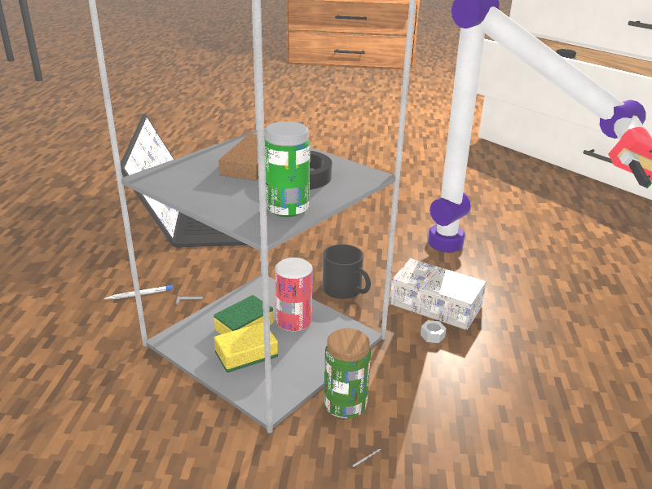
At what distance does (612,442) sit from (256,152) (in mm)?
694

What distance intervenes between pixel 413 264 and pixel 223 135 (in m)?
0.99

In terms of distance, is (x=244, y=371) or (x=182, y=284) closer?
(x=244, y=371)

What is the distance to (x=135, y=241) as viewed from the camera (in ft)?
4.63

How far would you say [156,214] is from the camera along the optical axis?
1.35 metres

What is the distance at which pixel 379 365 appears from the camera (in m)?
1.07

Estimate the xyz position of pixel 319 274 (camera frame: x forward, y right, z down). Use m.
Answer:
(1.313, -0.015, 0.063)

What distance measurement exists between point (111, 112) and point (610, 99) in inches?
35.76

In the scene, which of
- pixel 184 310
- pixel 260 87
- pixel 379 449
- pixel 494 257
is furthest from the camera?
pixel 494 257

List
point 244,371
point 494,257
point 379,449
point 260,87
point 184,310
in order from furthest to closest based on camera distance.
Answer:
1. point 494,257
2. point 184,310
3. point 244,371
4. point 379,449
5. point 260,87

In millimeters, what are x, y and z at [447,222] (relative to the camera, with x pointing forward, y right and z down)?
(1362, 266, -49)

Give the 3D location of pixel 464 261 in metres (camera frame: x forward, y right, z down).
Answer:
(1.372, 0.305, 0.037)

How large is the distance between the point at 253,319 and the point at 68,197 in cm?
76.6

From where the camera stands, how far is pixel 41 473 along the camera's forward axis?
0.86 meters

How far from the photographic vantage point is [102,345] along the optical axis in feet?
3.60

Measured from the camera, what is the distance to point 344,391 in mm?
928

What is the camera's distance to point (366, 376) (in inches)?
36.71

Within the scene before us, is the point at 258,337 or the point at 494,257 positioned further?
the point at 494,257

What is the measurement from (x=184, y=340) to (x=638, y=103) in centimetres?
97.4

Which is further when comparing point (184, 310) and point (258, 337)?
point (184, 310)

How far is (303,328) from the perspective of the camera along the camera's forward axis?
1.13 meters

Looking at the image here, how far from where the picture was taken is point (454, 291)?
1.16 metres

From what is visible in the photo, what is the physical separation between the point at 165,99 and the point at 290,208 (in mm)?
1661
